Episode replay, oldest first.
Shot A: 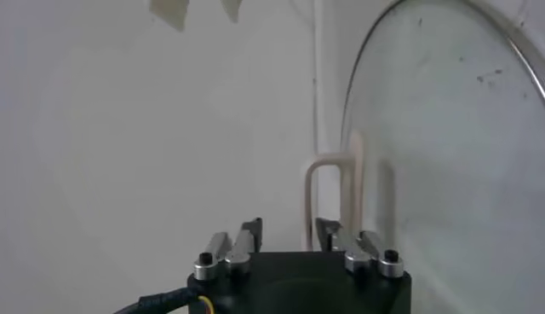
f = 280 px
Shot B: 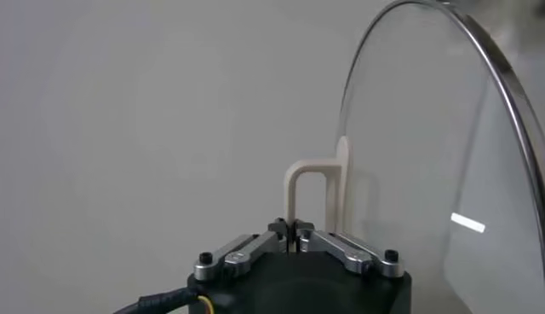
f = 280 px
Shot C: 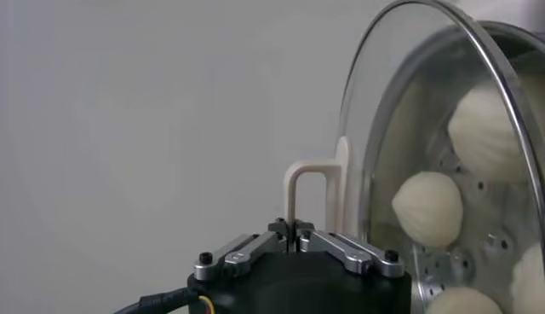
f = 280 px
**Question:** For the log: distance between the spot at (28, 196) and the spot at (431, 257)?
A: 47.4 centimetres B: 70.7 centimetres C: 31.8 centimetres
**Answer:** B

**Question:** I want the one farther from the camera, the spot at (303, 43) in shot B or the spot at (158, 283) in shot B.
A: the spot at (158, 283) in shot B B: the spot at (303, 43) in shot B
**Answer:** A

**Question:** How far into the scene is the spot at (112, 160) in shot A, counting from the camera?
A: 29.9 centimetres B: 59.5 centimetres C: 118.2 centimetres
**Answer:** B

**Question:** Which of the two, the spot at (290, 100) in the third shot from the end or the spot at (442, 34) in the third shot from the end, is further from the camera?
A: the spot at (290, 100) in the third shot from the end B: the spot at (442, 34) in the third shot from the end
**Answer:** A

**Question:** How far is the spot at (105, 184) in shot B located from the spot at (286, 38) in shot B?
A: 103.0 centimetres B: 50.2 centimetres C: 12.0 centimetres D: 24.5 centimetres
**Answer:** B

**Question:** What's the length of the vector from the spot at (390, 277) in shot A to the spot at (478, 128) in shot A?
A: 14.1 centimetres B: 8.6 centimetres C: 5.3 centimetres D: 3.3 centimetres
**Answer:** B

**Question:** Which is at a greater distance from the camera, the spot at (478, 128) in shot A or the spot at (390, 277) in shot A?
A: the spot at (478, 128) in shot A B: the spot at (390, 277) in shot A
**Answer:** B

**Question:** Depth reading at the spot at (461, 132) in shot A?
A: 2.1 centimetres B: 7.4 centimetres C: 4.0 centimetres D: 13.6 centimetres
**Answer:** D

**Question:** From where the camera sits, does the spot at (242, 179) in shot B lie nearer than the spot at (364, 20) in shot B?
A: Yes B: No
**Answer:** B

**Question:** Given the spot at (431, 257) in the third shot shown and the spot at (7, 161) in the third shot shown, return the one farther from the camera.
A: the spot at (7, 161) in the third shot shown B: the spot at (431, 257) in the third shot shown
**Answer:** A

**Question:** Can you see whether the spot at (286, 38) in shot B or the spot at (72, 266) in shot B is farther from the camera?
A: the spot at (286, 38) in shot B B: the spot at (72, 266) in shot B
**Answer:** B

